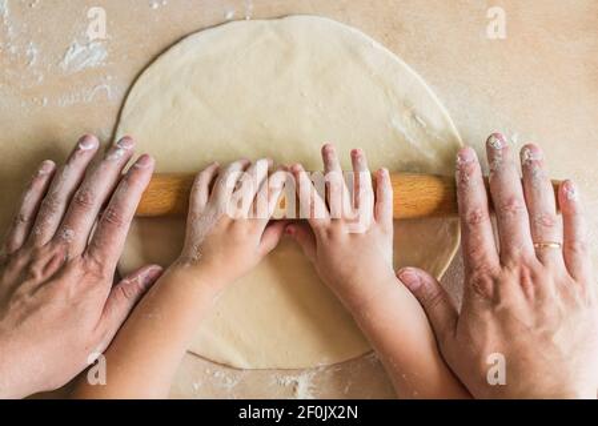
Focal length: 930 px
distance between the rolled dough at (285, 128) and pixel (288, 201) = 6.9 centimeters
distance between pixel (582, 298) and the wooden rolling pin at (404, 193) = 16.1 centimeters
distance between pixel (89, 131) and pixel (549, 345) = 42.0 centimeters
camera-to-wooden rolling pin distance = 73.2 centimeters
the rolled dough depth (from camera) = 76.7 centimeters
pixel (549, 345) camera depth = 70.2 centimeters
pixel (89, 131) camera distance = 80.1 centimeters
